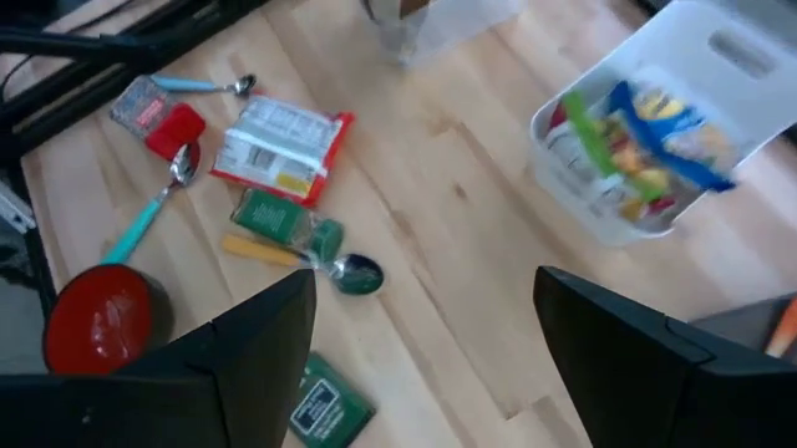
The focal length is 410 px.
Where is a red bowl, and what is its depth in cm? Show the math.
Location: (112, 321)
Endpoints: (50, 319), (172, 319)
Size in the image = 172 - 50 = 122 px
True size ~ 11.0 cm
Distance from the camera = focal length * true size / size in the image = 410 * 11.0 / 122 = 37.0 cm
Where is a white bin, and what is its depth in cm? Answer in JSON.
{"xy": [731, 67], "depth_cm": 35.5}
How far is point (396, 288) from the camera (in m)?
0.398
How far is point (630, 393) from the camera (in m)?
0.071
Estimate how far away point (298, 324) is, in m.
0.089
